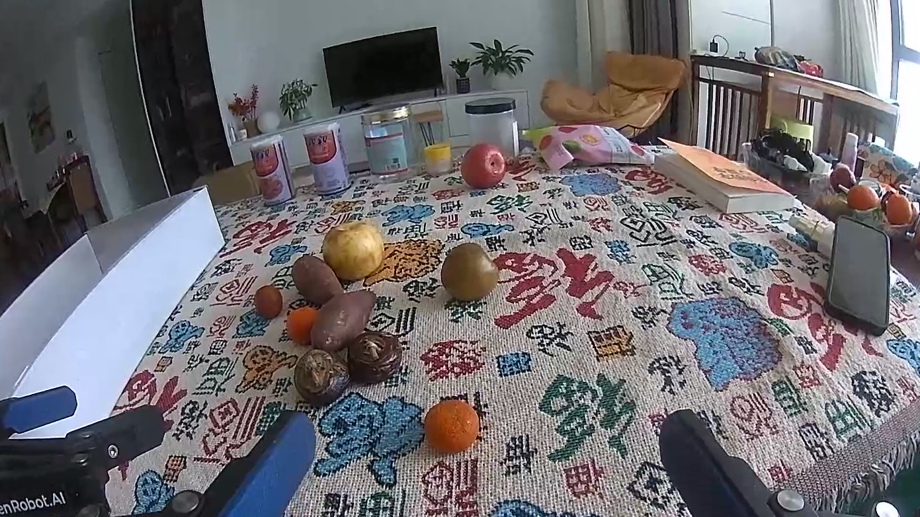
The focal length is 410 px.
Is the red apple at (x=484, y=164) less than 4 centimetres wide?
No

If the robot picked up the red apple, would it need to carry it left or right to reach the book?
Right

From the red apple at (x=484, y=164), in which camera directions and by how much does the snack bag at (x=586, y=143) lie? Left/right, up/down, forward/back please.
17.0 centimetres to the right; 6.3 centimetres up; 6.4 centimetres forward

